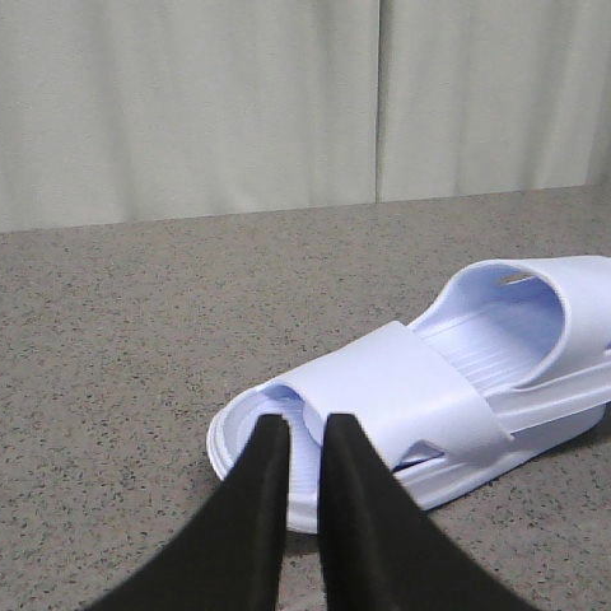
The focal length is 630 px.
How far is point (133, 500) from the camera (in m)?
0.31
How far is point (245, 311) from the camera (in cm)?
46.3
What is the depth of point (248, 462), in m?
0.09
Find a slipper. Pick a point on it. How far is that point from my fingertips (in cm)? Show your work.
Where the fingertips would meet: pixel (305, 458), depth ≈ 11.6 cm
Slipper: pixel (508, 368), depth ≈ 32.9 cm
Forward = object depth − fingertip depth = 32.9 − 11.6 = 21.3 cm
Right of the fingertips ≈ 10.5 cm
Down from the fingertips ≈ 1.3 cm
Straight-line distance = √(forward² + right² + down²) = √(21.3² + 10.5² + 1.3²) = 23.8 cm
